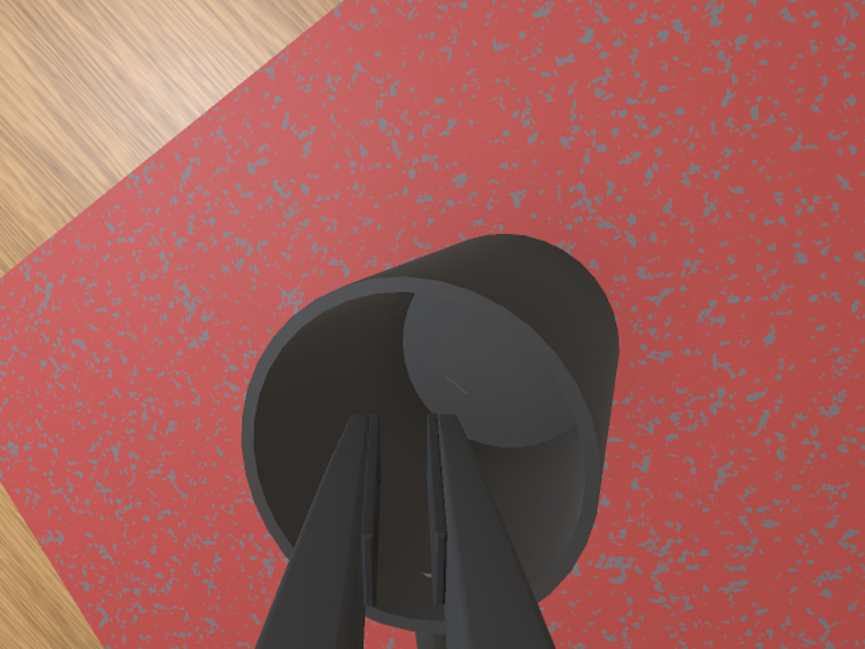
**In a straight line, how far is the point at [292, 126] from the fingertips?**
0.152 metres

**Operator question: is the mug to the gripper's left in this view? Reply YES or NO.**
NO

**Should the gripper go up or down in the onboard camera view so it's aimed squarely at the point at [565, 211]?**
up

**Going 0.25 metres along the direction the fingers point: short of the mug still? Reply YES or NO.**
NO

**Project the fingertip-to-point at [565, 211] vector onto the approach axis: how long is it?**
0.107 metres

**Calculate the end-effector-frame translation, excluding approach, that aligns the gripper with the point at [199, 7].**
left: 0.071 metres and up: 0.074 metres

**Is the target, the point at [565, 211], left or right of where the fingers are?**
right

